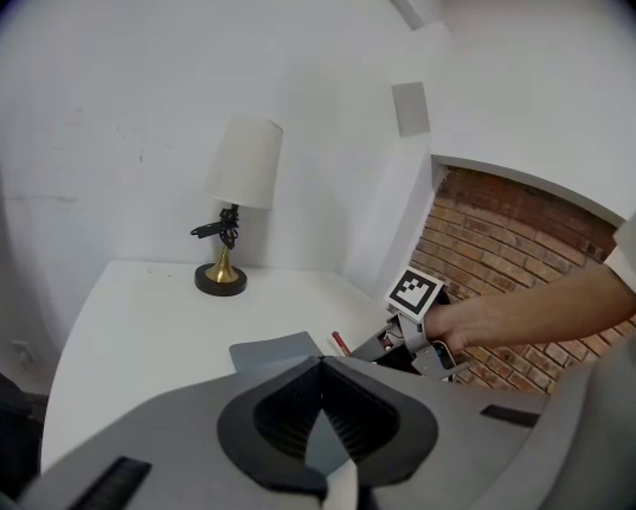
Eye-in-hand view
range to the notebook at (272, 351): 27.8 cm
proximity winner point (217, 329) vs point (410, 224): point (217, 329)
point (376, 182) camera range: 77.8 cm
